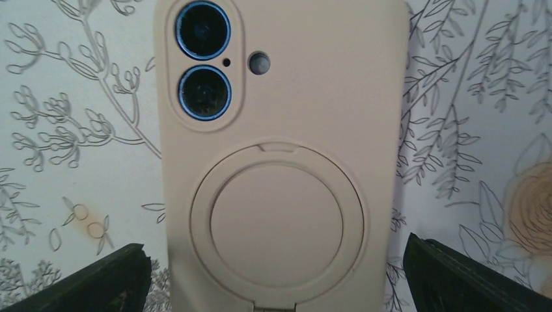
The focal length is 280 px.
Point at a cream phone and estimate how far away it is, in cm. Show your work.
Location: (280, 71)
Endpoints: (163, 156), (395, 156)
Apparent size = 395 - 163 = 232 px
Actual size: about 7.8 cm
Depth = focal length * actual size / apparent size = 280 * 7.8 / 232 = 9.4 cm
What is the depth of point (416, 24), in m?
0.089
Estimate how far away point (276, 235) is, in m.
0.096
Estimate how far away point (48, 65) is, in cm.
9.6
